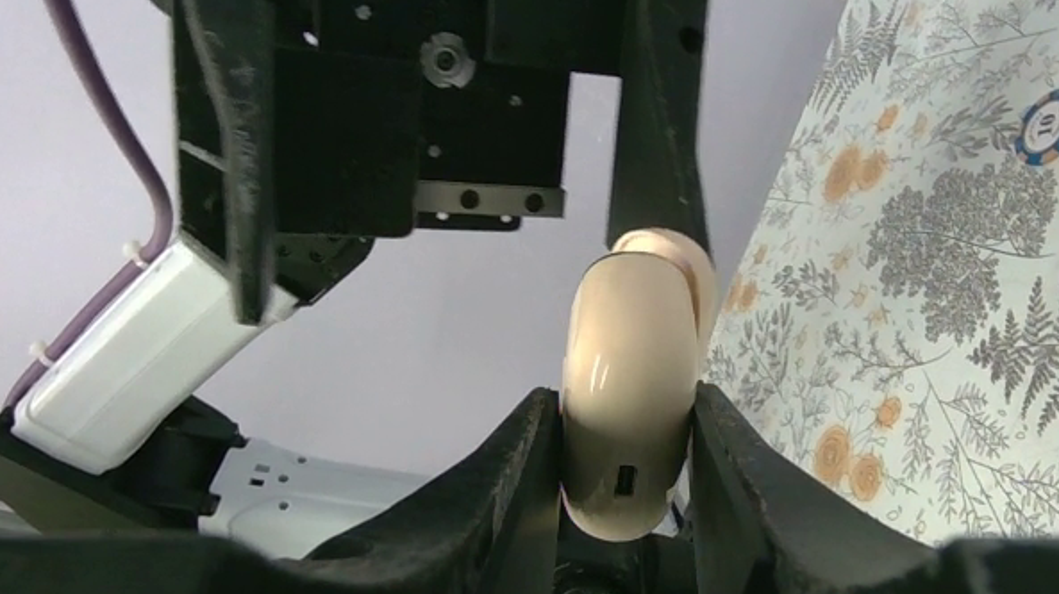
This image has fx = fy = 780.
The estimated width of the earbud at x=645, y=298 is 2.2 centimetres.
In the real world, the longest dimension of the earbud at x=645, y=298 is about 6.2 centimetres.
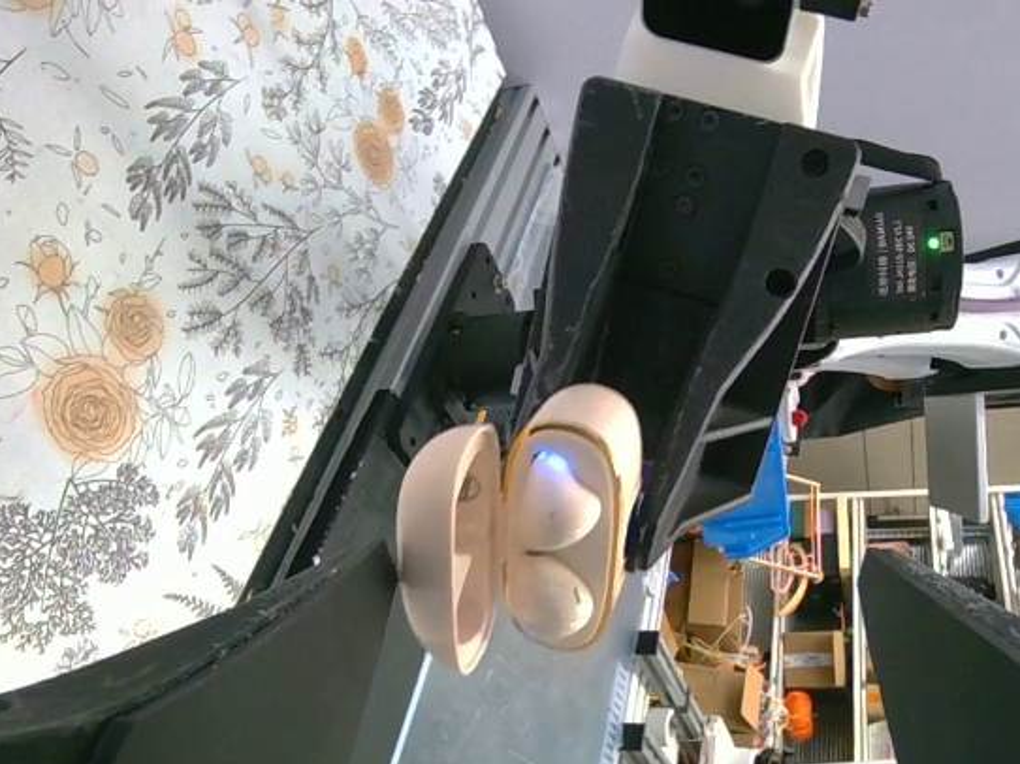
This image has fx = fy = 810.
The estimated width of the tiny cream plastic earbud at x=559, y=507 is 1.4 centimetres.
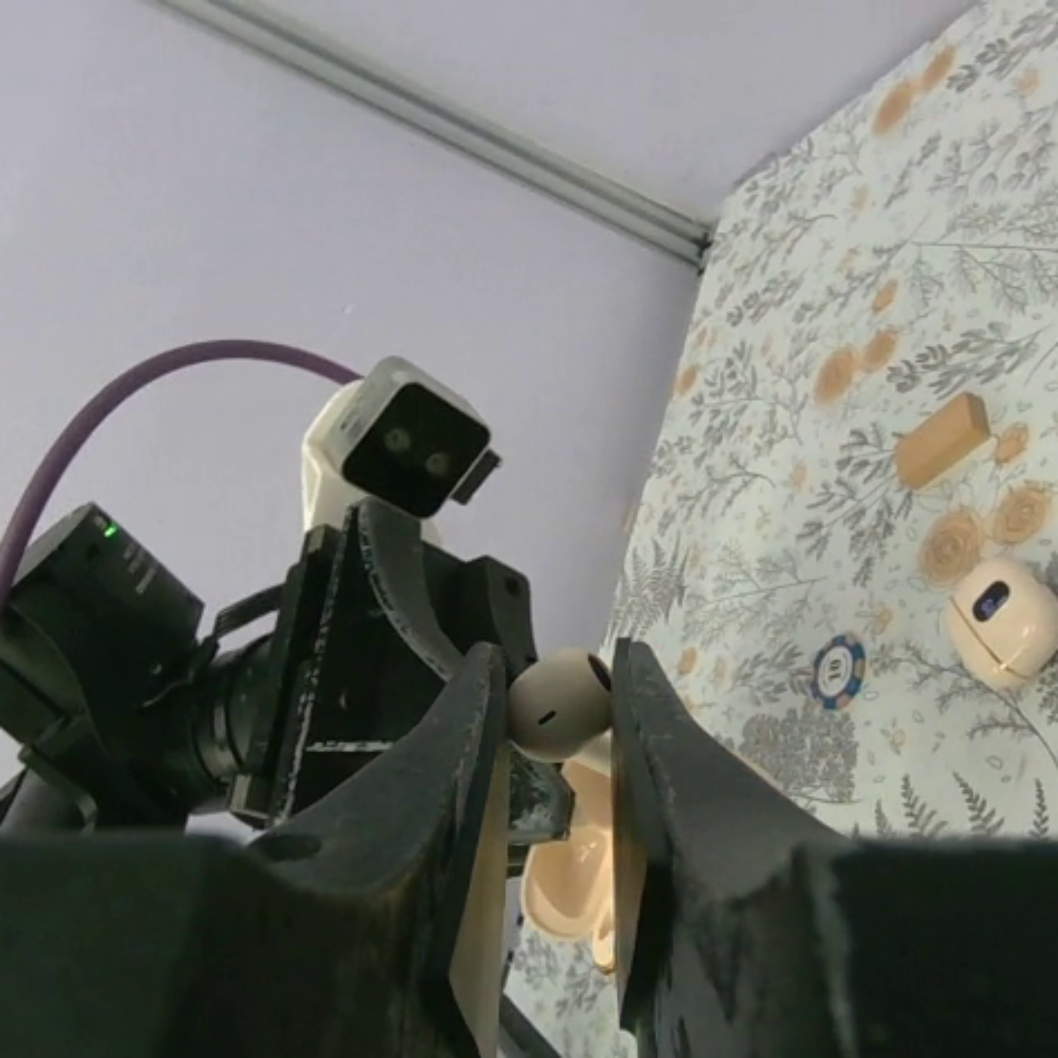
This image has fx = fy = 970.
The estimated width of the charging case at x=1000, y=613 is 4.7 centimetres.
